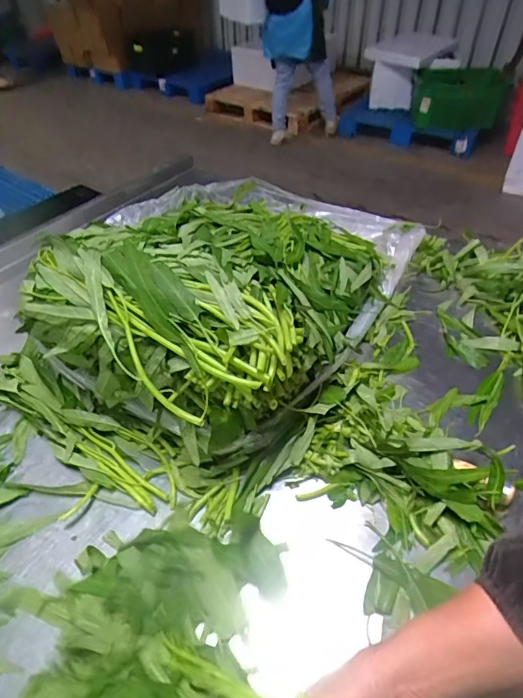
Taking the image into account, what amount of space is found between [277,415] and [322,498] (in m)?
0.114

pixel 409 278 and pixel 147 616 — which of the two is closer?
pixel 147 616

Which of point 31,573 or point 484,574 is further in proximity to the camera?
point 31,573

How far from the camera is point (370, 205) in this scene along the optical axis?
98.78 inches

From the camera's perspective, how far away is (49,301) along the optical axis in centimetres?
51.8

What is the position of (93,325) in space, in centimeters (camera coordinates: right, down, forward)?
(-19.2, -2.6, 50.1)

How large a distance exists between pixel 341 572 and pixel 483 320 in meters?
0.493

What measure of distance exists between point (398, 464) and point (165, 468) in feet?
0.959

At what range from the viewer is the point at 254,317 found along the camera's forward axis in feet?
1.561

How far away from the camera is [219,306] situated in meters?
0.481

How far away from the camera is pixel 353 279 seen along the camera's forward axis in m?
0.725

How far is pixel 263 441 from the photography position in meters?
0.542

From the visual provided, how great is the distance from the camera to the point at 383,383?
659mm

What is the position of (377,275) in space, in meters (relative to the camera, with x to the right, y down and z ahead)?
(0.213, -0.135, 0.803)

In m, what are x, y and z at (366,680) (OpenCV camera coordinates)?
(0.072, 0.229, 0.303)

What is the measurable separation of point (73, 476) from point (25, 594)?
14.9cm

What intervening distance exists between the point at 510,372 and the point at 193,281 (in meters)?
0.502

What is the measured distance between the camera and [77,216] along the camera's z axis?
1.085m

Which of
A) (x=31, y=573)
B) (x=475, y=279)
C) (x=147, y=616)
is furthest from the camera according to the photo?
(x=475, y=279)

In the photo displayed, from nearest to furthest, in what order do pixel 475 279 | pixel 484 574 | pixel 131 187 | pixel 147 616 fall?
pixel 484 574, pixel 147 616, pixel 475 279, pixel 131 187

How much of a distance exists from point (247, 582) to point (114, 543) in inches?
6.56

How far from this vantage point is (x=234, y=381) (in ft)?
1.493

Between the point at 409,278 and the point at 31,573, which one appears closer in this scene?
the point at 31,573
